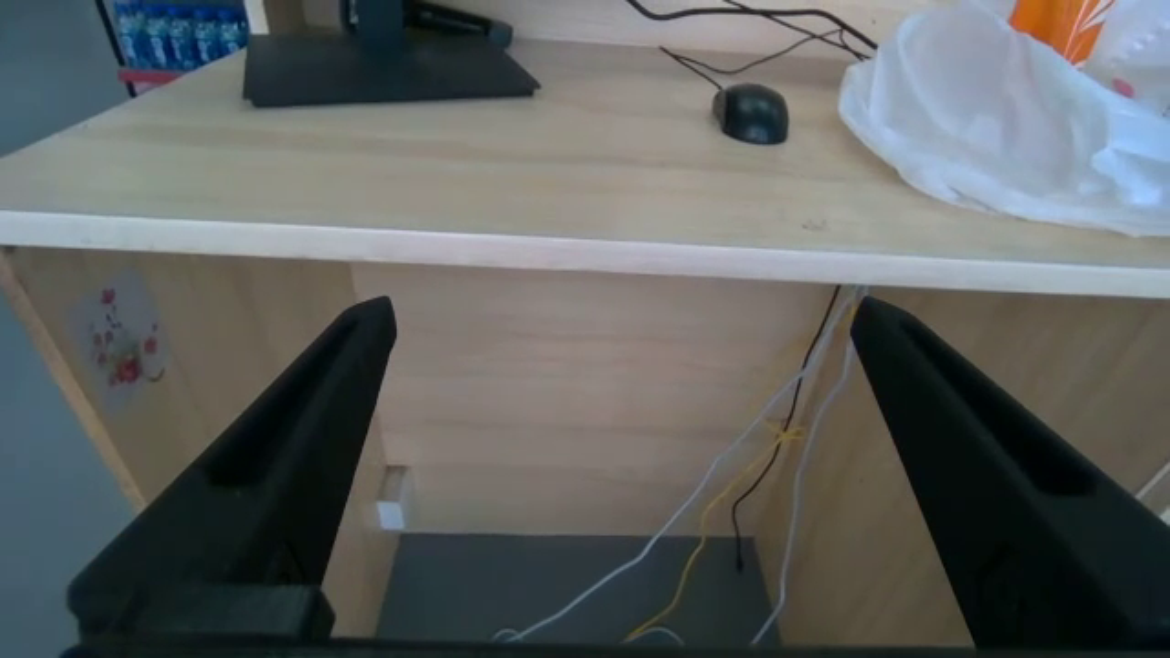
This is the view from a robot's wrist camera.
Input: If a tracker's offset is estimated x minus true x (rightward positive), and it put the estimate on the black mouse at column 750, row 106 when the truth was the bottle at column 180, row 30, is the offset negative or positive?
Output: positive
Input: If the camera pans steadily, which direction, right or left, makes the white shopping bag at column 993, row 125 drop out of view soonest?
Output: left
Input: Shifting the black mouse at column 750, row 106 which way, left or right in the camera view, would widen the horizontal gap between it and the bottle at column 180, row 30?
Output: right
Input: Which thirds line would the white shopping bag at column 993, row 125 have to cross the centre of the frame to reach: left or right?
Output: left
